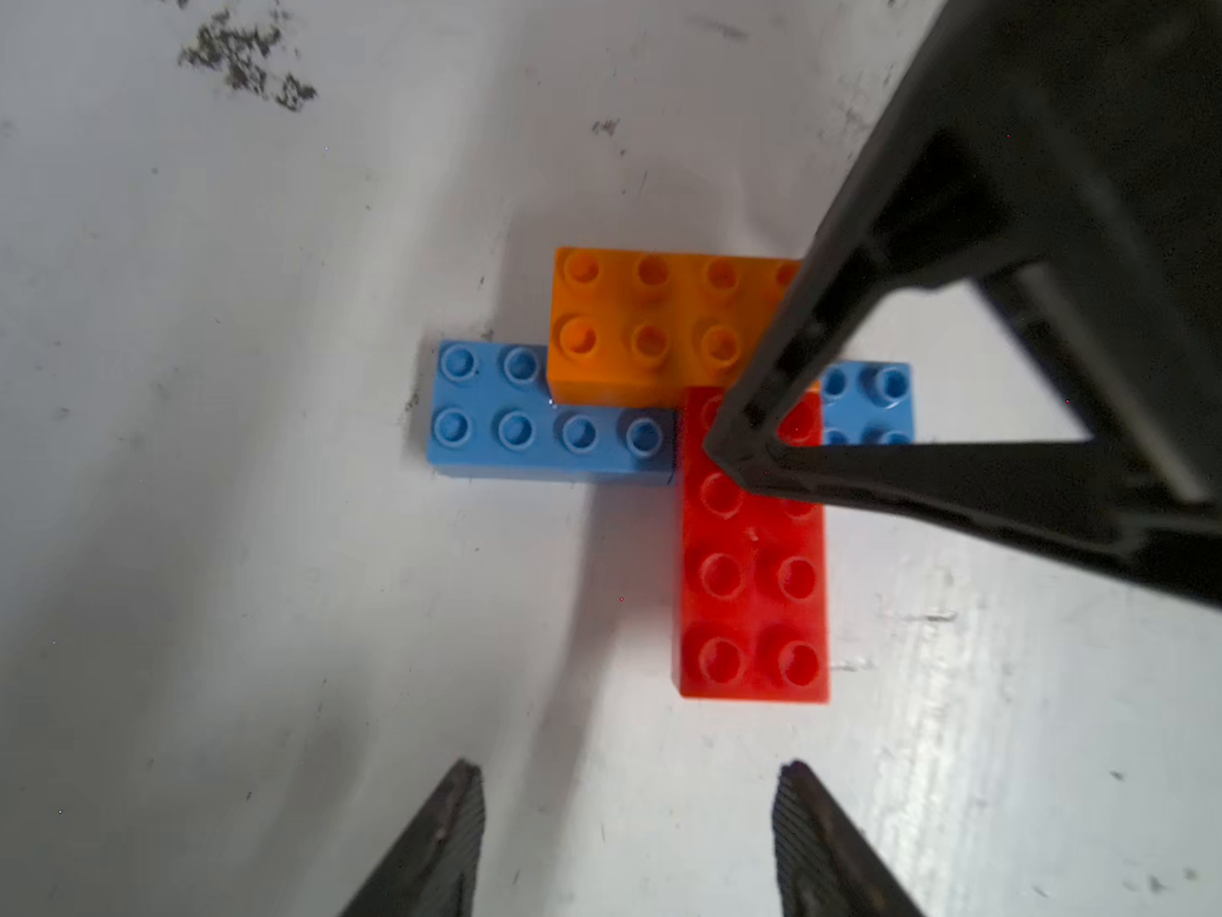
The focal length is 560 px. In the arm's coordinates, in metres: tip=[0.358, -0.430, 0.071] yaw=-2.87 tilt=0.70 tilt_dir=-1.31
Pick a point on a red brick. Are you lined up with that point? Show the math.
Red brick: pixel (752, 568)
Going straight down, the gripper lands at: (625, 721)
Offset right in the image ~ 0.026 m
Offset up in the image ~ 0.035 m
Image right, in the arm's axes = (cos(yaw), sin(yaw)) = (cos(-2.87), sin(-2.87)) = (-0.963, -0.268)
Image up, in the arm's axes = (-sin(yaw), cos(yaw)) = (0.268, -0.963)
Move = offset right * image right + offset up * image up = 0.026 * (-0.963, -0.268) + 0.035 * (0.268, -0.963) = (-0.016, -0.041) m
New position = tip + move = (0.358, -0.430) + (-0.016, -0.041) = (0.342, -0.471) m
Distance to move = sqrt((-0.016)**2 + (-0.041)**2) = 0.044 m
Lined up (within 0.02 m)? 0.044 >= 0.02, so no
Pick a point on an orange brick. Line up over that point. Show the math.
Orange brick: pixel (654, 326)
Going straight down, the gripper lands at: (625, 721)
Offset right in the image ~ 0.006 m
Offset up in the image ~ 0.086 m
Image right, in the arm's axes = (cos(yaw), sin(yaw)) = (cos(-2.87), sin(-2.87)) = (-0.963, -0.268)
Image up, in the arm's axes = (-sin(yaw), cos(yaw)) = (0.268, -0.963)
Move = offset right * image right + offset up * image up = 0.006 * (-0.963, -0.268) + 0.086 * (0.268, -0.963) = (0.017, -0.084) m
New position = tip + move = (0.358, -0.430) + (0.017, -0.084) = (0.375, -0.514) m
Distance to move = sqrt(0.017**2 + (-0.084)**2) = 0.086 m
Lined up before the move (within 0.02 m)? 0.086 >= 0.02, so no
